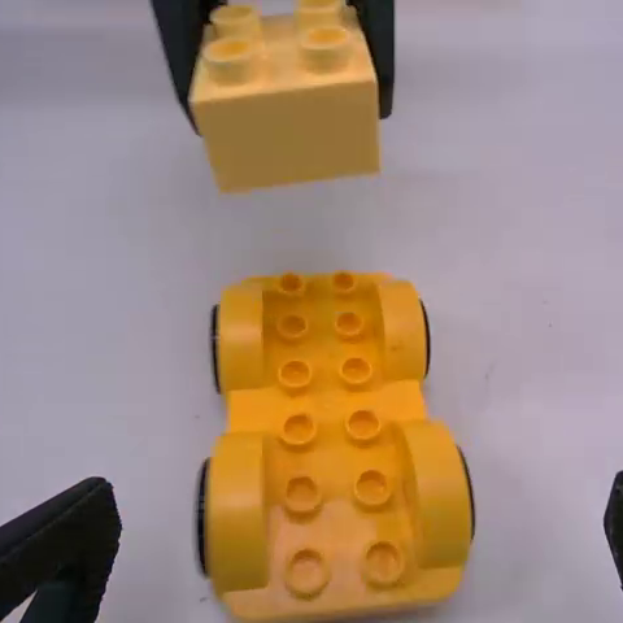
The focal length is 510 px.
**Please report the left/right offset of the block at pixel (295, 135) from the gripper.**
0.012 meters to the left

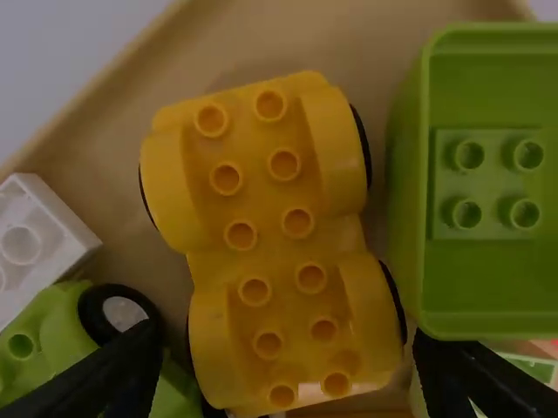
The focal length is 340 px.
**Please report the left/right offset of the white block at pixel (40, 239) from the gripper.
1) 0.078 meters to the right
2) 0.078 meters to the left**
2

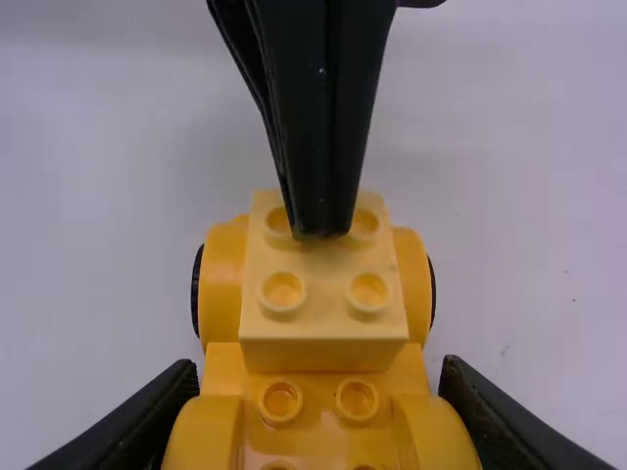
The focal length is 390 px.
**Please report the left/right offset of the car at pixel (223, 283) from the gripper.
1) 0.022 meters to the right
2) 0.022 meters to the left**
2

